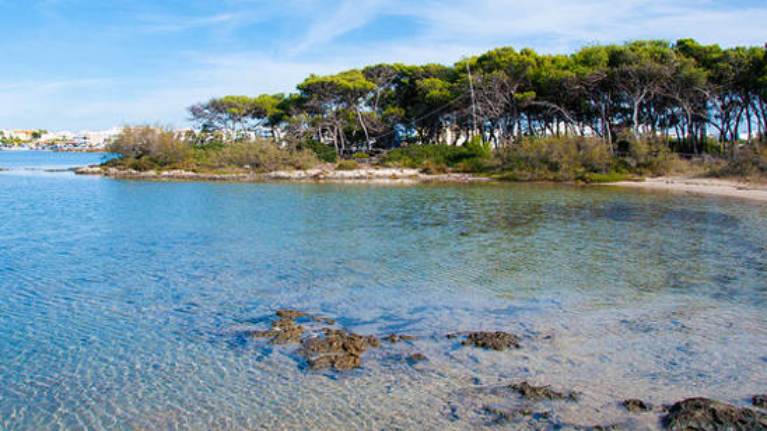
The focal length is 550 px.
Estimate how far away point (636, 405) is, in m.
5.641
